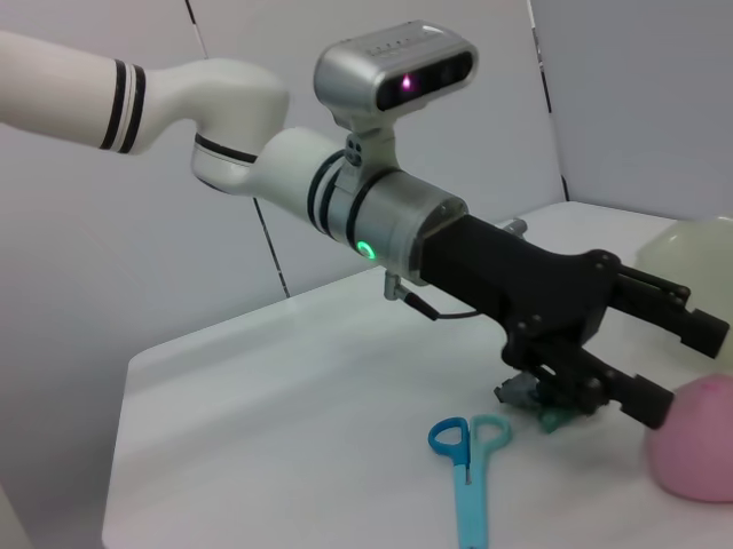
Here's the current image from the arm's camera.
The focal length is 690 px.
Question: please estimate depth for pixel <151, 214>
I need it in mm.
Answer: about 821 mm

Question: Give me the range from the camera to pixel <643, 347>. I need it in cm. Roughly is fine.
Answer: about 51 cm

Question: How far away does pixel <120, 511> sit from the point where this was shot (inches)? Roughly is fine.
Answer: about 19 in

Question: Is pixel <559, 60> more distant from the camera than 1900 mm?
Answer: no

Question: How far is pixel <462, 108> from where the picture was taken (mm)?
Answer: about 894 mm

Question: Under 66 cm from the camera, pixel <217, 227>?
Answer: no

